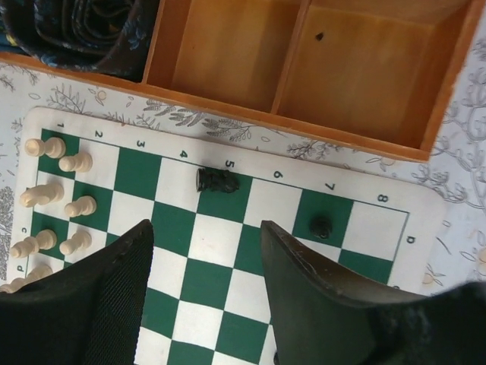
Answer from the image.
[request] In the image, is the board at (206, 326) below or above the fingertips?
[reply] below
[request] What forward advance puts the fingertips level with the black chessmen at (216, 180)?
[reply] 7.9 cm
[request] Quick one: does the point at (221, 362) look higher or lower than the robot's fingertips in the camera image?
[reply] lower
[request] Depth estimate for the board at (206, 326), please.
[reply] 26.9 cm
